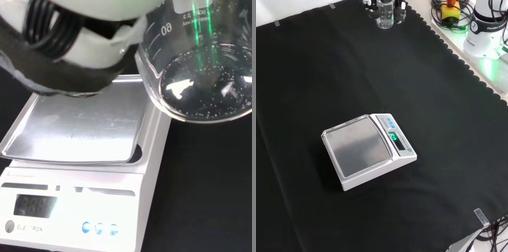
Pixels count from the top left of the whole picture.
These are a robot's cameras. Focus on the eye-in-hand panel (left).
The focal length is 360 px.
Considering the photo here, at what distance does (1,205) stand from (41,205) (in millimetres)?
58

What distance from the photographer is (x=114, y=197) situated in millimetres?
409

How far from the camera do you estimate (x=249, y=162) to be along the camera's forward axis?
44.6cm

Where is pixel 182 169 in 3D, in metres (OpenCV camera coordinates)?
(0.074, 0.057, 0.466)

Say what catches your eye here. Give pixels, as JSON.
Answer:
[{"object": "beaker", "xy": [217, 58]}]

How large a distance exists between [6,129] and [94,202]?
10.76 inches

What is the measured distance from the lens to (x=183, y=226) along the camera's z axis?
41.0cm

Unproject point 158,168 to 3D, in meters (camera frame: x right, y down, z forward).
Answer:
(0.042, 0.055, 0.466)

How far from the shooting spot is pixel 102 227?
0.401 m

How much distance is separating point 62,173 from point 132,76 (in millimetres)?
175

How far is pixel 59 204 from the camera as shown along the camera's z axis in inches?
16.91

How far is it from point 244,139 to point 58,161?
0.244m

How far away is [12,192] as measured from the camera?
45.8 cm

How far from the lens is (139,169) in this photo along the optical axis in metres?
0.421

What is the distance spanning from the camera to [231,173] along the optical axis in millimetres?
442
